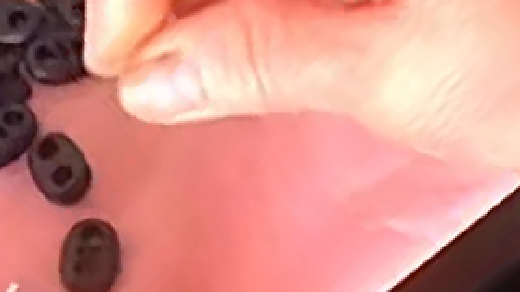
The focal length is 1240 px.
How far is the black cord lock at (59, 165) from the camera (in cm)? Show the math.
Edges: (59, 132), (59, 206)
Actual size ≈ 2.0 cm
Apparent size = 206 − 132 = 74 px
Depth = focal length × actual size ÷ apparent size = 1240 × 2.0 ÷ 74 = 33.5 cm
